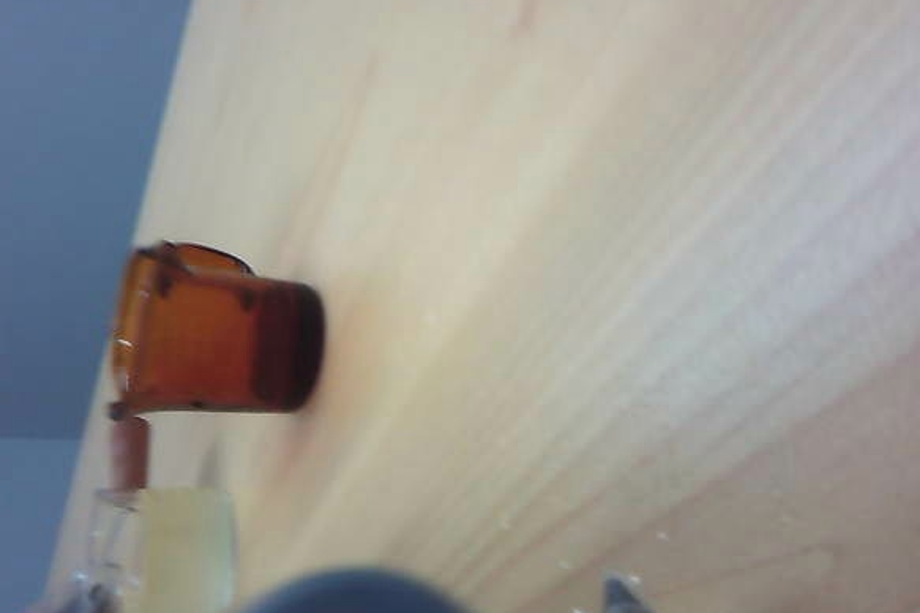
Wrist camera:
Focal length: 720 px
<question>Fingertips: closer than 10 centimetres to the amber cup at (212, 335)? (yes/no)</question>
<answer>no</answer>
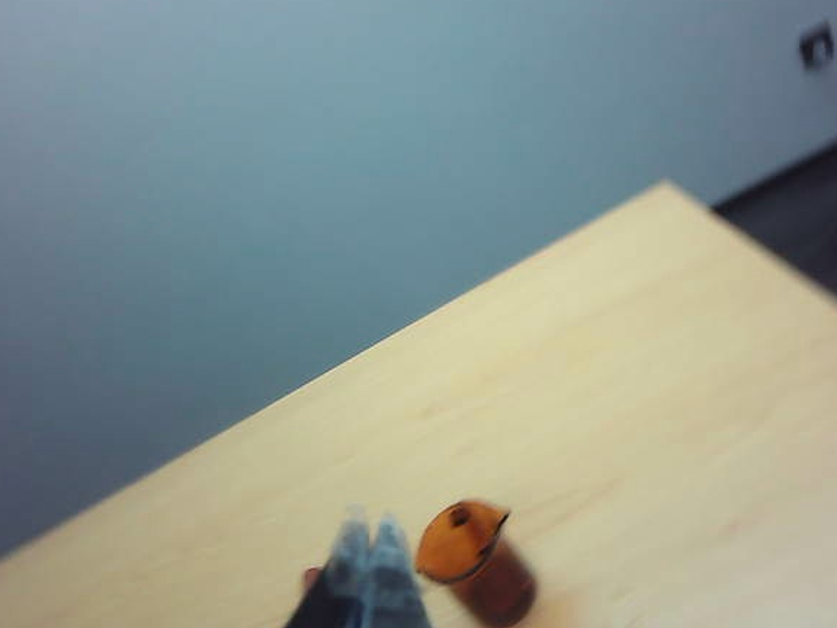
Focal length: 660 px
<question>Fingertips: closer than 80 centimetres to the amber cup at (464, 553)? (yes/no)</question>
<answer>yes</answer>
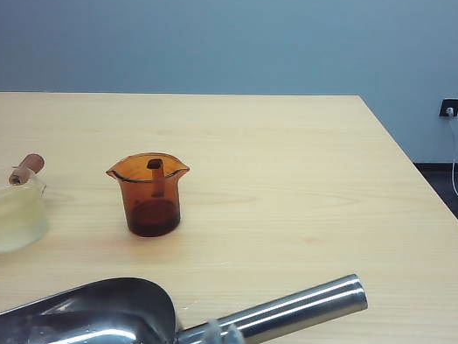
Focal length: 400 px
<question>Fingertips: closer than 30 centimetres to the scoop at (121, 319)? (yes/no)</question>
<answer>yes</answer>
